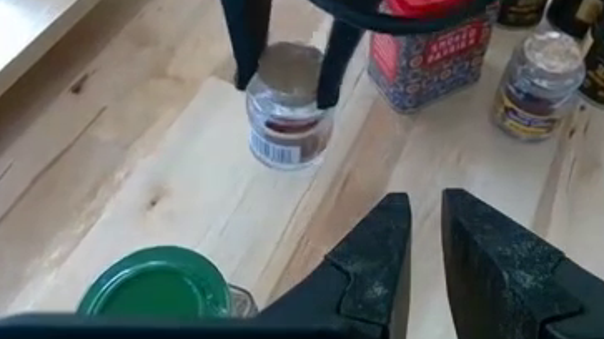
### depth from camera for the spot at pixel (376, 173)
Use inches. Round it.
12 in

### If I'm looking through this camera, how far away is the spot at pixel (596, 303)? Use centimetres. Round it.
6 cm

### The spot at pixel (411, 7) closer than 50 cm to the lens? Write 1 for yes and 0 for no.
1

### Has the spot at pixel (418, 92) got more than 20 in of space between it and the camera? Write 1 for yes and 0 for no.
0

